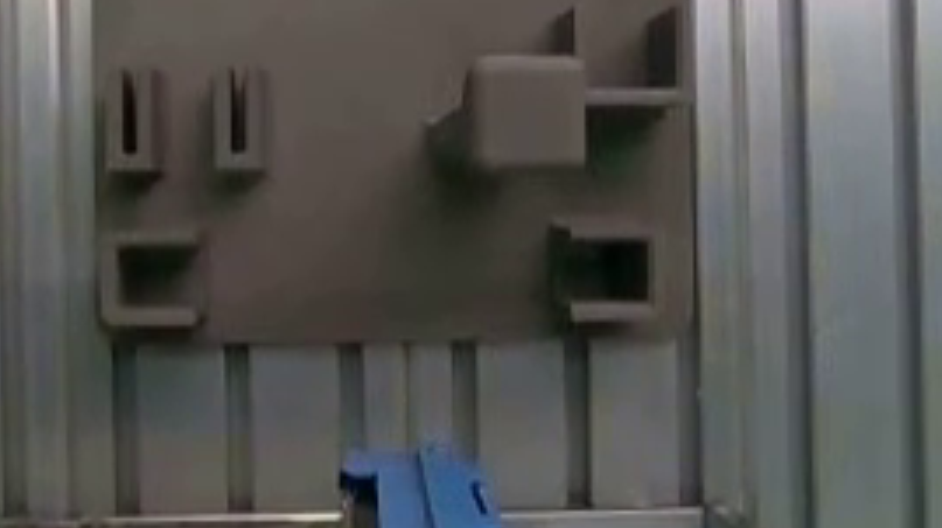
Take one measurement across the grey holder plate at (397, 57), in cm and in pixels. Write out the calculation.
Real span ≈ 20.0 cm
Edges: (96, 31), (688, 31)
Span in the image = 688 - 96 = 592 px
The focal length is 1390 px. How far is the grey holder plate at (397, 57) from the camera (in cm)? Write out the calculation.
Depth = focal length · real span / span in the image = 1390 · 20.0 / 592 = 47.0 cm
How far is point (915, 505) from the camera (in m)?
0.491
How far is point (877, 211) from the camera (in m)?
0.492
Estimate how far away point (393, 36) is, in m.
0.479
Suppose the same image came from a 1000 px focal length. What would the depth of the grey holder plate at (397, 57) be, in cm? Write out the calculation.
Depth = focal length · real span / span in the image = 1000 · 20.0 / 592 = 33.8 cm
